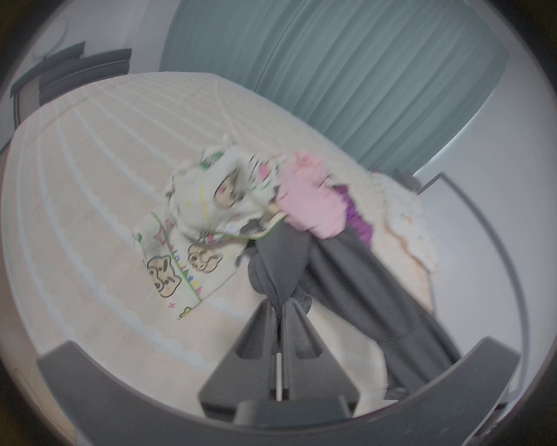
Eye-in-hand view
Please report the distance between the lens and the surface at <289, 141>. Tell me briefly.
It's roughly 56.4 centimeters from the lens.

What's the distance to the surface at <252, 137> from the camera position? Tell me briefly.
43.9 centimeters, roughly.

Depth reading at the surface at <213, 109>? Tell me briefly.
44.6 centimeters.

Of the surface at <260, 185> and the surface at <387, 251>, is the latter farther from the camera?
yep

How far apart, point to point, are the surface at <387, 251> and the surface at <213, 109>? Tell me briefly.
About 82.0 centimeters, straight-line.

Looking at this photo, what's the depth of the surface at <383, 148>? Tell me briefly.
The surface at <383, 148> sits about 113.9 centimeters away.

